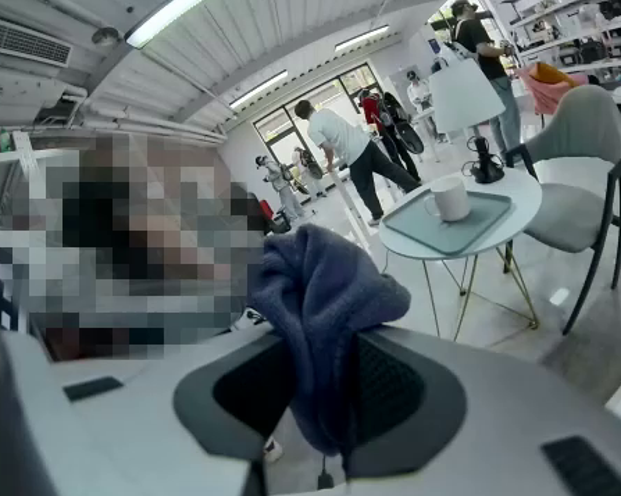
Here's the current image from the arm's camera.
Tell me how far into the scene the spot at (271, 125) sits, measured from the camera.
The estimated depth of the spot at (271, 125) from the camera is 4.082m.

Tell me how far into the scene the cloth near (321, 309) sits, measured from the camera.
The estimated depth of the cloth near (321, 309) from the camera is 0.093m.

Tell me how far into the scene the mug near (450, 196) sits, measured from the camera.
The estimated depth of the mug near (450, 196) from the camera is 0.422m.

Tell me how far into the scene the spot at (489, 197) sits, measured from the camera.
The estimated depth of the spot at (489, 197) from the camera is 0.432m.

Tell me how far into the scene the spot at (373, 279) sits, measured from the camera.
The estimated depth of the spot at (373, 279) from the camera is 0.101m.

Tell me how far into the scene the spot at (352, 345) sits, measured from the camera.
The estimated depth of the spot at (352, 345) from the camera is 0.093m.

